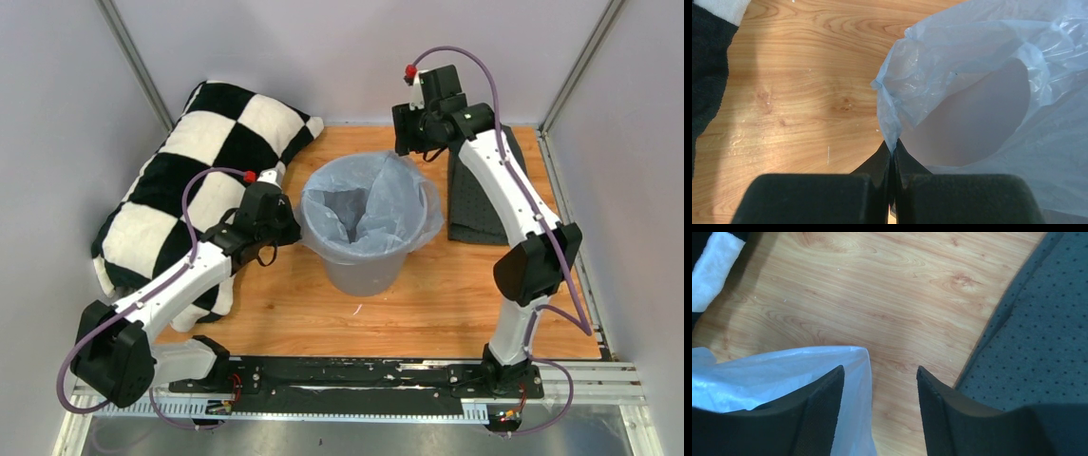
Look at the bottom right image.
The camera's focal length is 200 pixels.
does the gripper need to shift right to line up with the dotted cloth at column 1042, row 334
True or false?
True
What's the remaining forward stroke to the dotted cloth at column 1042, row 334? (in cm) No need to be exact.
14 cm
